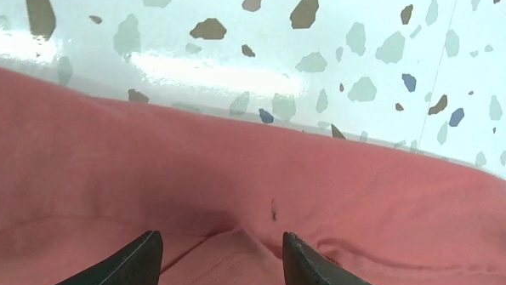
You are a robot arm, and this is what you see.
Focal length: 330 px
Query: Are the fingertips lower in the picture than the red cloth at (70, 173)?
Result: yes
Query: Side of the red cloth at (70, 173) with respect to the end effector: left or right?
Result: left
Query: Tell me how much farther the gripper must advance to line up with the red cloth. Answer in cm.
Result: 2.8
